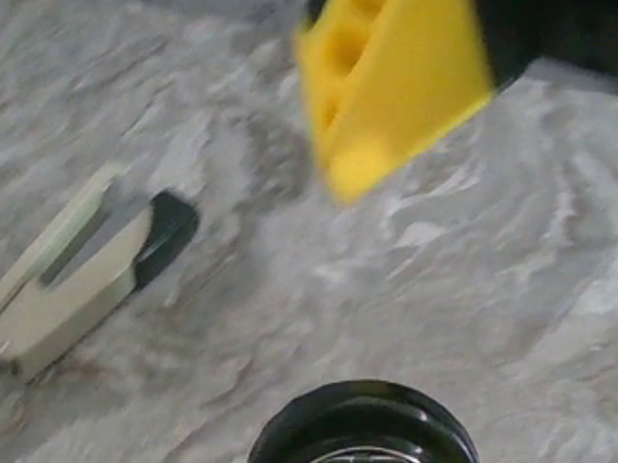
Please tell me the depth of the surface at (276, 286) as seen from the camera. The surface at (276, 286) sits about 43.8 centimeters away.
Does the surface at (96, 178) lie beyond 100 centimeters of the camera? No.
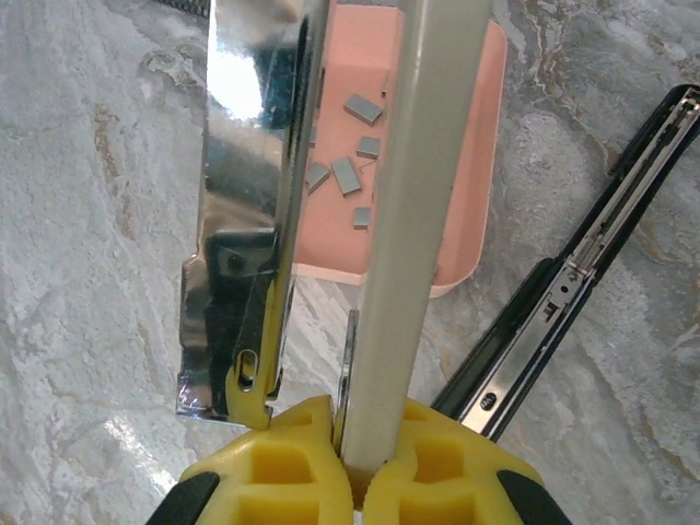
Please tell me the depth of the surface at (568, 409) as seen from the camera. The surface at (568, 409) sits about 22.3 centimeters away.
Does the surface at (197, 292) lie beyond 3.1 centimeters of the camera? Yes.
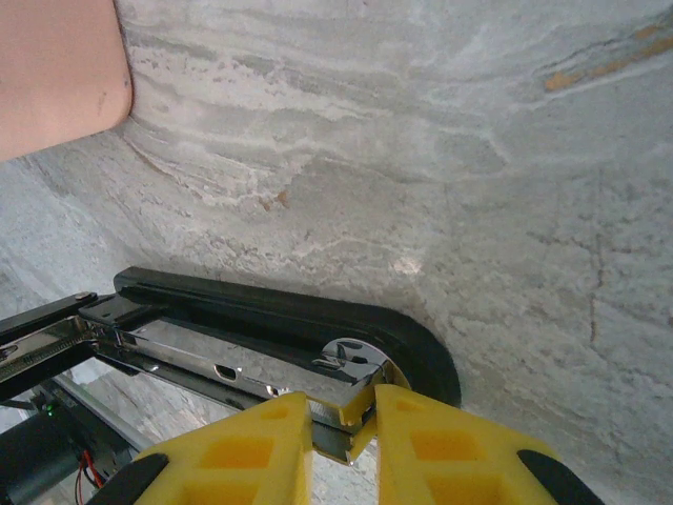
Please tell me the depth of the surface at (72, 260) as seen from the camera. The surface at (72, 260) sits about 22.9 centimeters away.
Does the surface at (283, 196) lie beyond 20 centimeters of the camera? No.
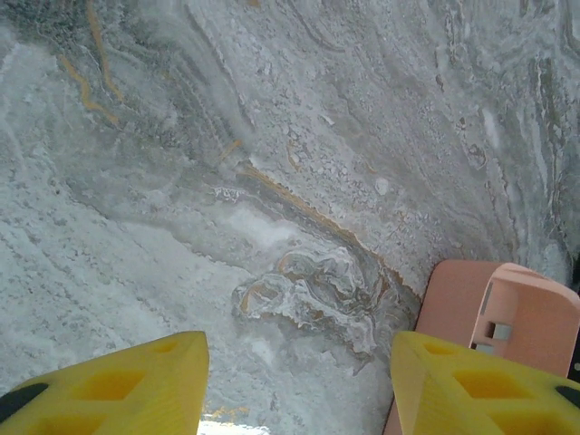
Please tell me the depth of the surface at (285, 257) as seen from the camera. The surface at (285, 257) sits about 18.6 centimeters away.
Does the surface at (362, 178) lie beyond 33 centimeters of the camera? No.
